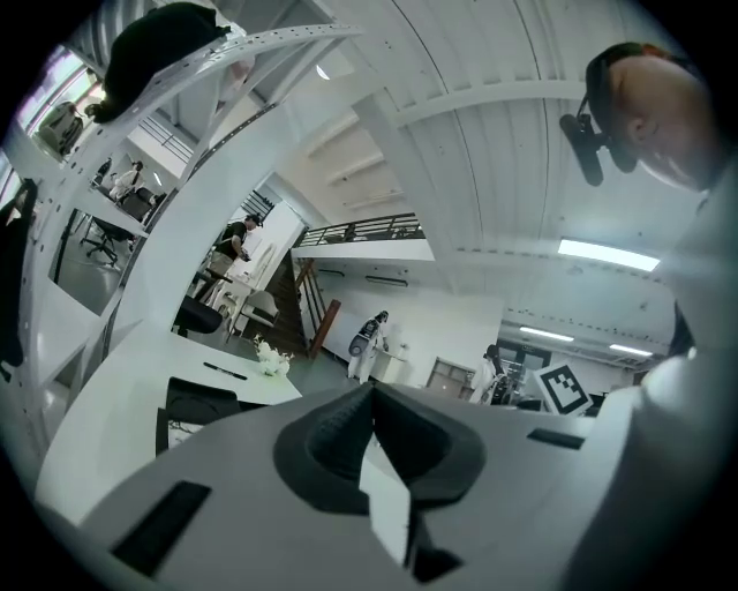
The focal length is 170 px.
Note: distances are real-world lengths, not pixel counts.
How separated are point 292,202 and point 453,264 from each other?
600.8 cm

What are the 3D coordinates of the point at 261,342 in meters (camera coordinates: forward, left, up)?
(0.657, 0.449, -0.188)

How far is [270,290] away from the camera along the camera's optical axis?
251.9cm

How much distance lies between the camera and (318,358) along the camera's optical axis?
3720 mm

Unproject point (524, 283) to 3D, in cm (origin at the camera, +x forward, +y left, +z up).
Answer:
(233.3, -262.7, 24.5)

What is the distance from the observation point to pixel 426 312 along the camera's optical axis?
3.613 meters

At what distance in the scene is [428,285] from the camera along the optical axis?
151.53 inches

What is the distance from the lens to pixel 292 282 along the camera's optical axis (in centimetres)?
462.0

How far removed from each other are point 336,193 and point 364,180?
4.582ft

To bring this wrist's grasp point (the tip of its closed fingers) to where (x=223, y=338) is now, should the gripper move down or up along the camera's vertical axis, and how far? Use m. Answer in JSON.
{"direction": "down", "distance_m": 0.472}

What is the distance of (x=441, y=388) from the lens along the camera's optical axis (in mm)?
2839

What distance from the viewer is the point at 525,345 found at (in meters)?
4.012

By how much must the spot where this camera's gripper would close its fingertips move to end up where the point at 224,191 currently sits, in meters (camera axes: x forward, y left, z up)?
(0.369, 0.543, 0.454)

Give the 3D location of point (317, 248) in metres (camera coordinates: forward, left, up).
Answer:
(5.000, 1.494, 1.478)

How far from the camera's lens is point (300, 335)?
11.744ft

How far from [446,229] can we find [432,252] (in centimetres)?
40.0

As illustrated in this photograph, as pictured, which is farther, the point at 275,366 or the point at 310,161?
the point at 310,161

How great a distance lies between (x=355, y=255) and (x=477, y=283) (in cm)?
261.0

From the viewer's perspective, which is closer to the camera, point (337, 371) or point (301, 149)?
point (337, 371)

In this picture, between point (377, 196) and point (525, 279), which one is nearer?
point (525, 279)

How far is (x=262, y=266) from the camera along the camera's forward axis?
2576 mm

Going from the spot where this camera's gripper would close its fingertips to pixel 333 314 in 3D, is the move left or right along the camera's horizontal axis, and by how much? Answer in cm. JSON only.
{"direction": "left", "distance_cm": 69.1}

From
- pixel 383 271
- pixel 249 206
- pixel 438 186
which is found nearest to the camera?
pixel 438 186

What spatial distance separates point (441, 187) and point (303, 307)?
3987mm

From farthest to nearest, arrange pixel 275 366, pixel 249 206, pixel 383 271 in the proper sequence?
pixel 249 206 → pixel 383 271 → pixel 275 366

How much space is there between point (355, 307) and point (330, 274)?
169.8cm

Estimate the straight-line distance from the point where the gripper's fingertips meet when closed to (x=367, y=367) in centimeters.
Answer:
347.3
